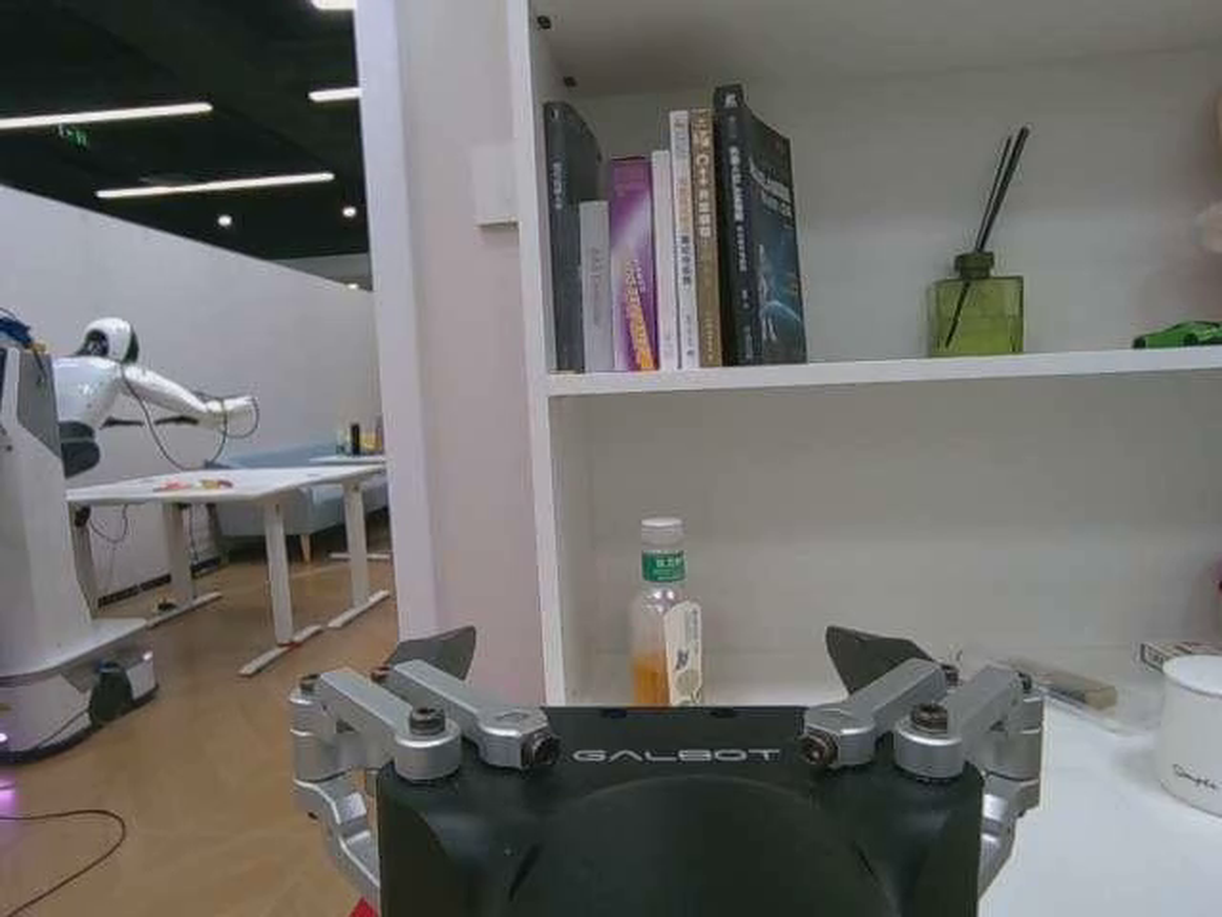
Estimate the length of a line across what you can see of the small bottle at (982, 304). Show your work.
Physical size: about 9.6 cm
Opposite edges: (932, 304), (1022, 304)
Apparent size = 1022 - 932 = 90 px
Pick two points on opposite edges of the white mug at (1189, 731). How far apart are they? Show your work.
Physical size: about 10.9 cm
Opposite edges: (1189, 656), (1189, 801)
Apparent size = 801 - 656 = 145 px
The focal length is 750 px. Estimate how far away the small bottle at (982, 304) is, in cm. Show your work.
Depth = focal length * physical size / apparent size = 750 * 9.6 / 90 = 80.0 cm
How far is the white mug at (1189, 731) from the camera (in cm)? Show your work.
Depth = focal length * physical size / apparent size = 750 * 10.9 / 145 = 56.4 cm
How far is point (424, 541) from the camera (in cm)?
96.9
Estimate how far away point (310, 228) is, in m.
5.509
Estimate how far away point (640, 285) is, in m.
0.729
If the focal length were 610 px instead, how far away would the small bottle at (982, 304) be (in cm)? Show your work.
Depth = focal length * physical size / apparent size = 610 * 9.6 / 90 = 65.1 cm
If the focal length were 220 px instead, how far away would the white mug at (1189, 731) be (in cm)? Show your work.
Depth = focal length * physical size / apparent size = 220 * 10.9 / 145 = 16.5 cm
